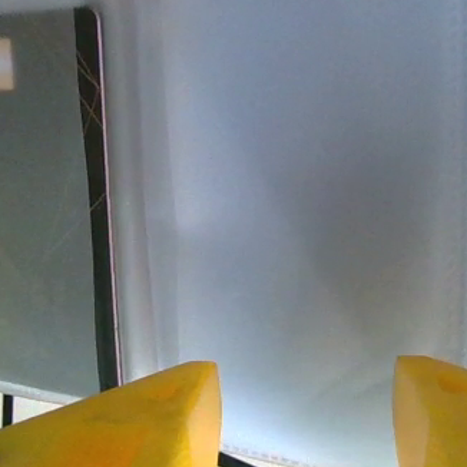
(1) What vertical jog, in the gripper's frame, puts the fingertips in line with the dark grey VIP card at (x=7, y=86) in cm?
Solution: Just 3.6 cm up.
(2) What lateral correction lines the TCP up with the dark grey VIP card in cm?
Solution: Approximately 6.5 cm left.
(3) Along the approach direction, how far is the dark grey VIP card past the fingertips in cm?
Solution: That'd be 5.2 cm.
